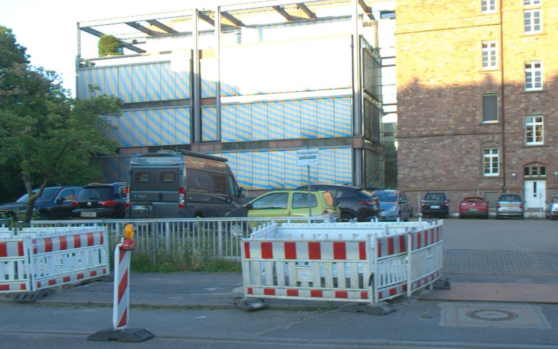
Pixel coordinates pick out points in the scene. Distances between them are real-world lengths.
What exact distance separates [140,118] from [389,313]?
50316 millimetres

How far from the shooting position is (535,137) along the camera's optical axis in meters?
46.7

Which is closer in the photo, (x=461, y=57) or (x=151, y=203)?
(x=151, y=203)

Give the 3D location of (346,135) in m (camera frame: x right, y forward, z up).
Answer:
(5.37, 51.27, 2.96)

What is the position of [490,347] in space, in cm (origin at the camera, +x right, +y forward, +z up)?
(247, 747, -193)

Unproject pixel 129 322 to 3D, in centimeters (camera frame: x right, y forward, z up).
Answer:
(-199, 862, -187)

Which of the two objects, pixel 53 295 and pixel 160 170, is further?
pixel 160 170

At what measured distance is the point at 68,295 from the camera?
1215 centimetres

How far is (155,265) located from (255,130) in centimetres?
3912

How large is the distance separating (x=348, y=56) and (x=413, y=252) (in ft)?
141

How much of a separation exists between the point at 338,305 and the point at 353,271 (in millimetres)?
2326

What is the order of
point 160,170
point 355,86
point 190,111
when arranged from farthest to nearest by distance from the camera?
point 190,111 > point 355,86 > point 160,170

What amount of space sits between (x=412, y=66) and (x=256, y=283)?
139ft

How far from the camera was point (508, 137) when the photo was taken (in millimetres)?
47058

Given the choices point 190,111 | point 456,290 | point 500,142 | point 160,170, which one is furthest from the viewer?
point 190,111

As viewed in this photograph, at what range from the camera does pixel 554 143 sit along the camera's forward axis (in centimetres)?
4603

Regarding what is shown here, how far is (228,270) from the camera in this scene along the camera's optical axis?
14442 millimetres

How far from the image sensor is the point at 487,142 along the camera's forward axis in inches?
1897

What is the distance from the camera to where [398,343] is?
25.5 ft

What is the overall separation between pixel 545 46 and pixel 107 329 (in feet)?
147

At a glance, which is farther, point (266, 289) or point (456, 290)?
point (456, 290)

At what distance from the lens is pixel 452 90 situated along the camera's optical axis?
49022 mm

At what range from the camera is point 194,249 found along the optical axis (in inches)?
588
